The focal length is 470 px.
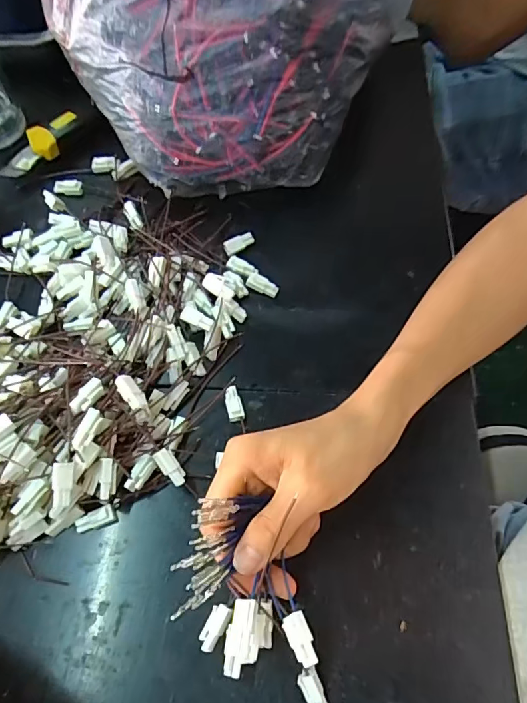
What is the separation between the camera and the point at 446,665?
0.253 meters

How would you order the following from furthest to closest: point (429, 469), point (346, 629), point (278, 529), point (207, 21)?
point (207, 21)
point (429, 469)
point (346, 629)
point (278, 529)

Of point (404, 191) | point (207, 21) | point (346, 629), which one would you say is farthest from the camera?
point (404, 191)

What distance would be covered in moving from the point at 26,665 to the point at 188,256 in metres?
0.301

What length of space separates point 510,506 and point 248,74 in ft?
1.539

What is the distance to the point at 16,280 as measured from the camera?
0.382 meters

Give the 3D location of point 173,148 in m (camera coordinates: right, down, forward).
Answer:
(-0.072, -0.156, 0.385)

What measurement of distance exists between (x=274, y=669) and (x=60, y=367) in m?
0.231

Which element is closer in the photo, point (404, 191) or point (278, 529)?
point (278, 529)

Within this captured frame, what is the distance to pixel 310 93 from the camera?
0.380 m

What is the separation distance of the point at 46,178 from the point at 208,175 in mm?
160

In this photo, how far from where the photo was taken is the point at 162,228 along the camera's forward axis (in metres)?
0.403

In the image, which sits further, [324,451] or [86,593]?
[86,593]

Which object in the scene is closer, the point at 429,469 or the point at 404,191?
the point at 429,469

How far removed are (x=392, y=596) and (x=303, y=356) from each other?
17.0cm

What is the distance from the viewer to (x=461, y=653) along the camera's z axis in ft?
0.842

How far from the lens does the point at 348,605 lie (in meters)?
0.269

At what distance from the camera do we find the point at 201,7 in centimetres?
34.7

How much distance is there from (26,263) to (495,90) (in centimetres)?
68.4

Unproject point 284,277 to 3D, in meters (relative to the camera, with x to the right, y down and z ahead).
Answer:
(0.016, -0.057, 0.385)

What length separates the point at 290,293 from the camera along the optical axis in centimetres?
37.9

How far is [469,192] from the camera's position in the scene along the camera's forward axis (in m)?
0.802

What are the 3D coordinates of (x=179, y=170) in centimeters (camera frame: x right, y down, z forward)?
(-6.9, -14.4, 39.8)
